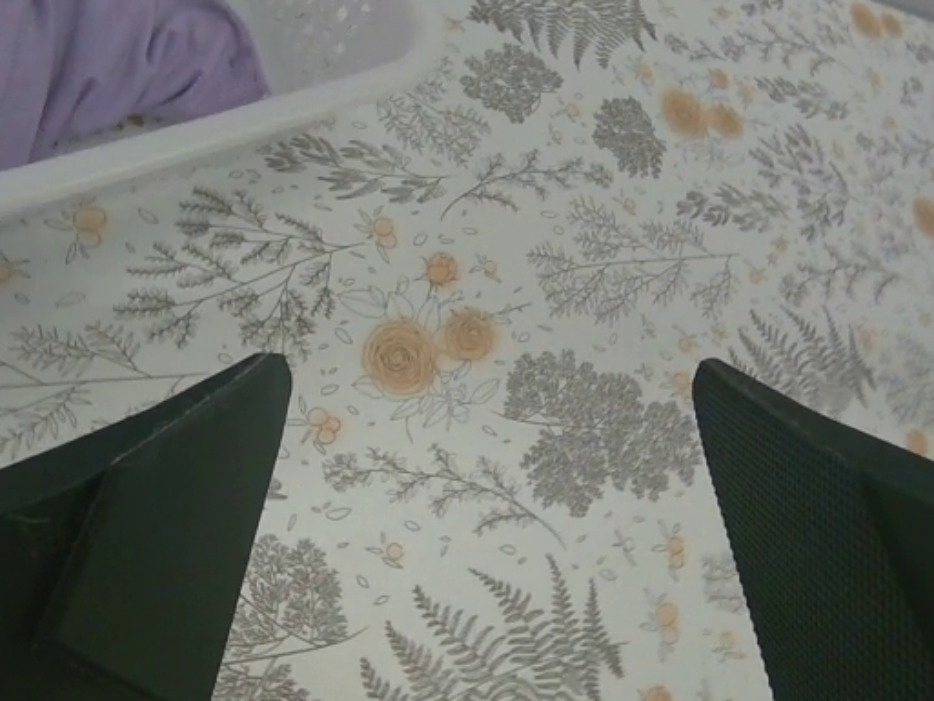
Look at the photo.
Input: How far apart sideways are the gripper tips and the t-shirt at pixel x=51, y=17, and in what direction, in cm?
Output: Roughly 18.9 cm to the left for the t-shirt at pixel x=51, y=17.
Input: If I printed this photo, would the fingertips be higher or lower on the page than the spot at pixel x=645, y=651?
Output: The fingertips are higher in the photo.
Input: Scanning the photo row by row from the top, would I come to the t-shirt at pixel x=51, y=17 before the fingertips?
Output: Yes.
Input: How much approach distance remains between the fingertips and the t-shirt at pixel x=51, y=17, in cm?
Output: Around 20.0 cm forward.
